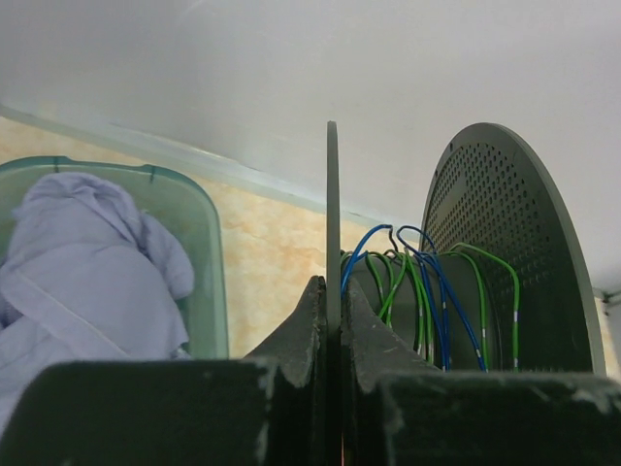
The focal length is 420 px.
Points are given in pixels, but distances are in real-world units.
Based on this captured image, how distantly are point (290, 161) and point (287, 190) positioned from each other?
56 millimetres

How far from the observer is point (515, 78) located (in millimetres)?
480

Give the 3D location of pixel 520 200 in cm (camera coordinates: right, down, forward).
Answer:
(8.2, -1.3, 15.9)

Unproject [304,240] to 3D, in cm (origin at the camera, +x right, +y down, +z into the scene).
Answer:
(-0.9, 1.1, 64.9)

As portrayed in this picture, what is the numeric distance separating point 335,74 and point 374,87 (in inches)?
2.02

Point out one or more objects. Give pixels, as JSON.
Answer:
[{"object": "spool", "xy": [500, 243]}]

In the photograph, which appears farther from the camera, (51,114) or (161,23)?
(51,114)

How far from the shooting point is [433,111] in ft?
1.759

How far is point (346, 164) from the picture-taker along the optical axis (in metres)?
0.639

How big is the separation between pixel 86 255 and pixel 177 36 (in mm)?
263

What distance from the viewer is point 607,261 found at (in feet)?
2.618

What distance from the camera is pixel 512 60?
461 mm

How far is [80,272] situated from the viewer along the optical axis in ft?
1.370

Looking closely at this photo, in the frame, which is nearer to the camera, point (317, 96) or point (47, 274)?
point (47, 274)

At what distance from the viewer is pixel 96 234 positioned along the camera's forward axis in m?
0.461

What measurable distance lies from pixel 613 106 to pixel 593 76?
6.3 cm

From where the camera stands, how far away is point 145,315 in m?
0.439

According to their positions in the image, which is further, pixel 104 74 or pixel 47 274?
pixel 104 74
